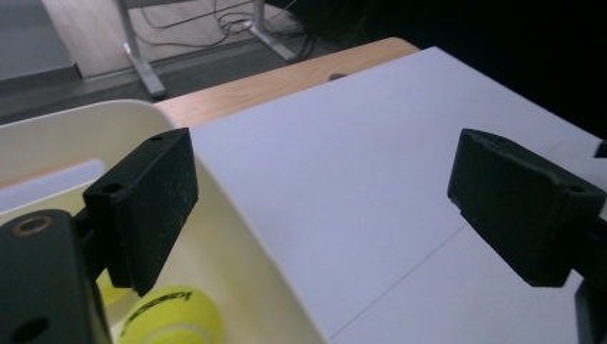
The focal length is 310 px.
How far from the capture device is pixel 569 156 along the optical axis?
466mm

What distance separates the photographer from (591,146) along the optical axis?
0.490 metres

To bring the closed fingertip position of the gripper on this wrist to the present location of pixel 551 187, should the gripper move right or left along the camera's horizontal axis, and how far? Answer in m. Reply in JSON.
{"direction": "right", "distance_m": 0.047}

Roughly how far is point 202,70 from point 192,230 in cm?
165.4

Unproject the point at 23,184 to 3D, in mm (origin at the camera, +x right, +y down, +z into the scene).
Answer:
(-289, 13, 319)

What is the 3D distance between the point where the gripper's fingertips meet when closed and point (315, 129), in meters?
0.331

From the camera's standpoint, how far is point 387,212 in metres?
0.352

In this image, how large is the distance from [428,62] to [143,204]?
666 mm

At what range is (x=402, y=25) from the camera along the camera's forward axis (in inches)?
59.02

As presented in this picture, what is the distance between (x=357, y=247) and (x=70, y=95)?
67.03 inches

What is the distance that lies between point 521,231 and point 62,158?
25.4 centimetres

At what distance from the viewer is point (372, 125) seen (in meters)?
0.458

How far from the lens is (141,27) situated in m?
1.969

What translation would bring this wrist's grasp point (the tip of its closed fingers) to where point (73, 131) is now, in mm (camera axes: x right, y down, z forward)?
(-156, -22, 95)

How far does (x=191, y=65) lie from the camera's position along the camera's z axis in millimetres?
1761

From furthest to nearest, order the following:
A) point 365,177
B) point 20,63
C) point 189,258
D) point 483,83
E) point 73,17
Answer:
1. point 73,17
2. point 20,63
3. point 483,83
4. point 365,177
5. point 189,258

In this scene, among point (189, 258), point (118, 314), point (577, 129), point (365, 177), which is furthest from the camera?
point (577, 129)

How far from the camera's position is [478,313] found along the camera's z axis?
0.286 m

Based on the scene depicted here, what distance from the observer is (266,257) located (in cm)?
14.6

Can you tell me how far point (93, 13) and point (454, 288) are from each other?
2589 millimetres

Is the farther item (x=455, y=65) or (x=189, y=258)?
(x=455, y=65)

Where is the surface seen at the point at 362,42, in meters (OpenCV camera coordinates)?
(0.320, -0.696, 1.662)

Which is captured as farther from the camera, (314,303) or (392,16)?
(392,16)

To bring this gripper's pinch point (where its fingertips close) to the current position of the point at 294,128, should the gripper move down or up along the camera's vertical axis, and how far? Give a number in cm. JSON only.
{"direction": "up", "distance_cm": 5.6}

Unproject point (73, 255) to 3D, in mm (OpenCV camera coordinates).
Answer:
(-39, 14, 52)

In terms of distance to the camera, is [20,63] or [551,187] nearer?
[551,187]
